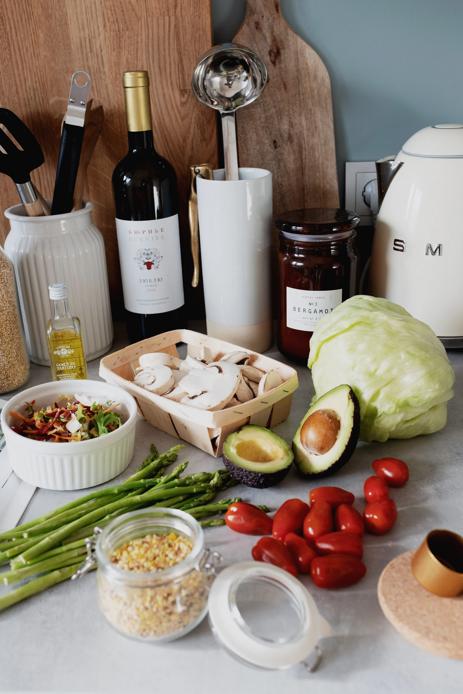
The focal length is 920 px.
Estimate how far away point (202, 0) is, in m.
1.050
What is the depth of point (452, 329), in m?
1.039
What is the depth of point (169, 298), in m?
1.078
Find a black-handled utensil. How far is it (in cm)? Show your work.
Position in the image: (71, 146)
Endpoints: (60, 213), (82, 71)
Size in pixels = √((82 - 60)² + (213 - 71)²) = 144 px
Physical size ≈ 16.1 cm
Depth = focal length · physical size / size in pixels = 920 · 16.1 / 144 = 102.9 cm
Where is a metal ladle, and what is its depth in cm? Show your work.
Position in the image: (229, 90)
Endpoints: (229, 43), (229, 179)
Size in pixels = 179 - 43 = 136 px
Physical size ≈ 15.2 cm
Depth = focal length · physical size / size in pixels = 920 · 15.2 / 136 = 102.8 cm
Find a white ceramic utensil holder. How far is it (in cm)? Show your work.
Position in the image: (237, 256)
Endpoints: (239, 170), (242, 343)
Size in pixels = √((242 - 239)² + (343 - 170)²) = 173 px
Physical size ≈ 19.8 cm
Depth = focal length · physical size / size in pixels = 920 · 19.8 / 173 = 105.3 cm
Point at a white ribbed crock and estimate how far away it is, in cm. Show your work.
Position in the image: (60, 264)
Endpoints: (44, 217), (87, 359)
Size in pixels = √((87 - 44)² + (359 - 217)²) = 148 px
Physical size ≈ 17.0 cm
Depth = focal length · physical size / size in pixels = 920 · 17.0 / 148 = 105.7 cm
